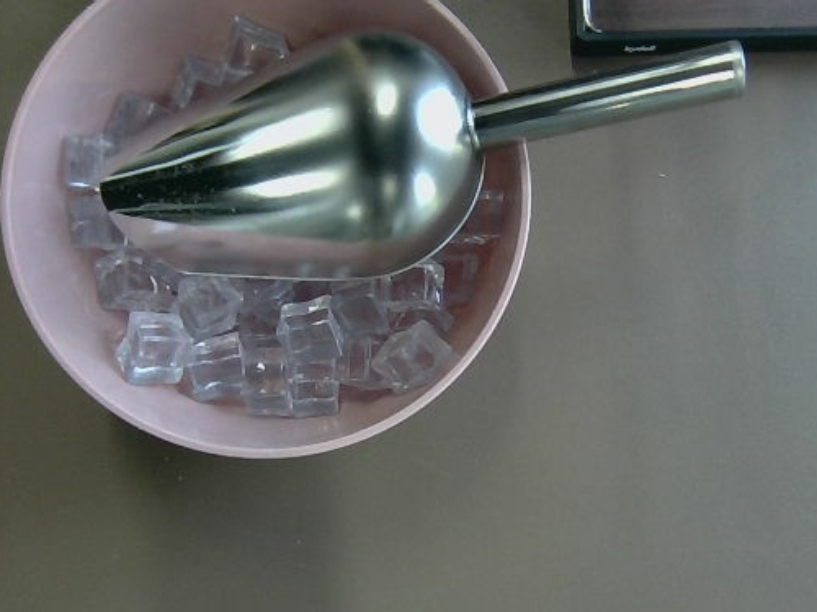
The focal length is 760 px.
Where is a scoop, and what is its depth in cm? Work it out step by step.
Location: (335, 170)
Opposite edges: (377, 33), (467, 215)
Span in the image = √((467 - 377)² + (215 - 33)²) = 203 px
True span ≈ 7.4 cm
Depth = focal length × true span / span in the image = 760 × 7.4 / 203 = 27.7 cm
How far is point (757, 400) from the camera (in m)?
0.388
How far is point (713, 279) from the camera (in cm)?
39.1
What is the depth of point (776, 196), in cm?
39.4
